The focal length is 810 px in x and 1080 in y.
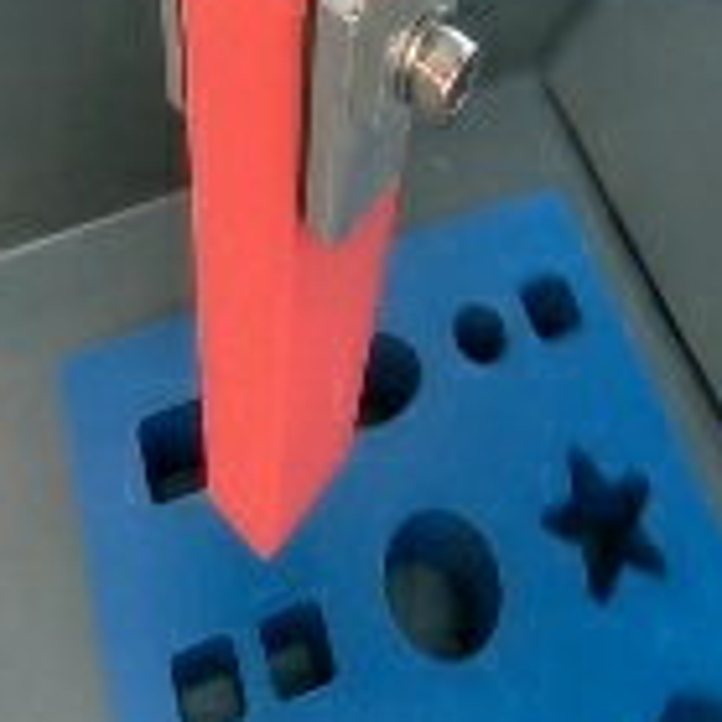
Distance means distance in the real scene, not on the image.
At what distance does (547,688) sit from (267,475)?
14.7cm

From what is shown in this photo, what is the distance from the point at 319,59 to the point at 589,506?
256 mm

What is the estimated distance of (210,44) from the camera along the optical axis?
122 mm

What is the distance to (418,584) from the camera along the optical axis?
34.8 cm

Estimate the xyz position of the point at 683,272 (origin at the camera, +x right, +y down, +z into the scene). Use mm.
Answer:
(151, -32, 410)

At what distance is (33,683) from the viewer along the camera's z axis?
1.036ft

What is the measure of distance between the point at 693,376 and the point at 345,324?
278 mm

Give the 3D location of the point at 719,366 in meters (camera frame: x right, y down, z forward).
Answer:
(0.161, 0.001, 0.398)

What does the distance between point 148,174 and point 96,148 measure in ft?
0.098

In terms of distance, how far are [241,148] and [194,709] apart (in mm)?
227

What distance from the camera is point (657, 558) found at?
32.2cm

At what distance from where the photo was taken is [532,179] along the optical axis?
44.2 centimetres

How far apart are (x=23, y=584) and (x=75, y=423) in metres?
0.065

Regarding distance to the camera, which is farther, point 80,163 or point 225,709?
point 80,163

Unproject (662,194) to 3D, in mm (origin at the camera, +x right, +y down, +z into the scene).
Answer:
(144, -61, 416)

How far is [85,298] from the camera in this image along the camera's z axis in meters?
0.381

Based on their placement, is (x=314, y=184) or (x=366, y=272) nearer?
(x=314, y=184)

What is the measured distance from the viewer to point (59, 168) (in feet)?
1.228

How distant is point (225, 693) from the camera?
31.9 centimetres

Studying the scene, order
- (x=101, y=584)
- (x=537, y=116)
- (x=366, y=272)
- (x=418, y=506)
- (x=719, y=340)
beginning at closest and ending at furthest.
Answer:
(x=366, y=272) → (x=101, y=584) → (x=418, y=506) → (x=719, y=340) → (x=537, y=116)

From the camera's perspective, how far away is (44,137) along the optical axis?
362 mm

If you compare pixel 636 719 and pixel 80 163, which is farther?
pixel 80 163

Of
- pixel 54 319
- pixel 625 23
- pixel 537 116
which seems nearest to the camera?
pixel 54 319
